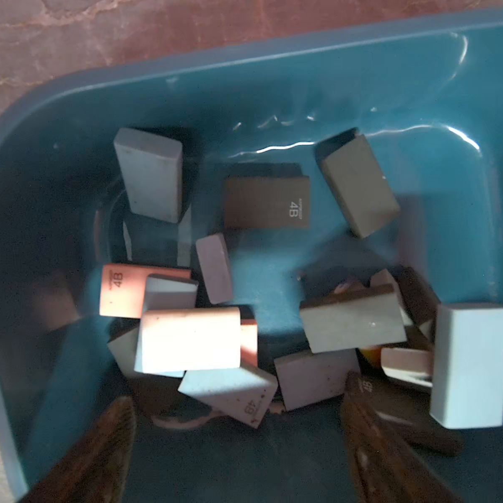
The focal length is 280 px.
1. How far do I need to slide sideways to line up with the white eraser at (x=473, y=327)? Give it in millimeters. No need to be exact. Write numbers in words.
Ninety millimetres to the right
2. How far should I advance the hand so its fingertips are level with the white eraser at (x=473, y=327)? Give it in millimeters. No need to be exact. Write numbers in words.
Twenty-one millimetres
